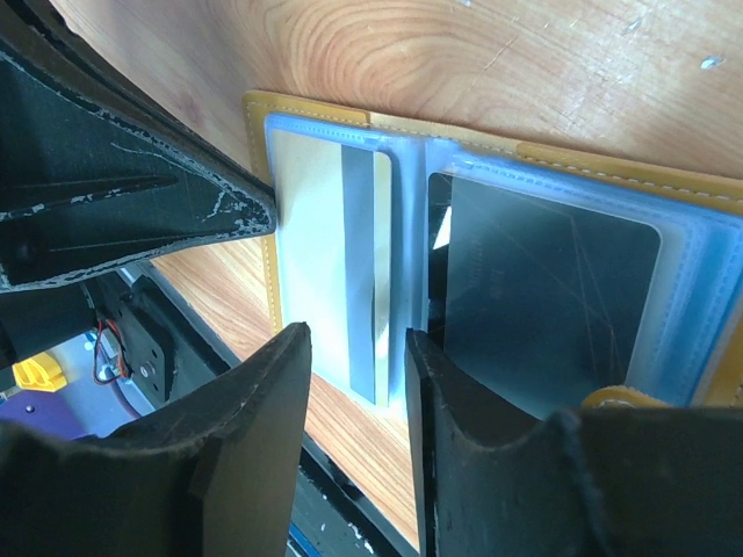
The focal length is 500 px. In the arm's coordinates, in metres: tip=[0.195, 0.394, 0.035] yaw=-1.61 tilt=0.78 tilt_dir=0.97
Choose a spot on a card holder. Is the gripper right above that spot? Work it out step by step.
Card holder: pixel (707, 234)
Spot straight below the gripper: (378, 320)
Gap right in the picture ≈ 0.077 m
Gap up in the picture ≈ 0.050 m
Picture right, in the arm's axes = (cos(yaw), sin(yaw)) = (cos(-1.61), sin(-1.61)) = (-0.039, -0.999)
Picture up, in the arm's axes = (-sin(yaw), cos(yaw)) = (0.999, -0.039)
Move = gap right × picture right + gap up × picture up = 0.077 × (-0.039, -0.999) + 0.050 × (0.999, -0.039) = (0.047, -0.079) m
Target = tip + move = (0.195, 0.394) + (0.047, -0.079) = (0.242, 0.315) m
Distance to move = √(0.047² + (-0.079)²) = 0.092 m
Lined up (within 0.02 m)? 0.092 ≥ 0.02, so no
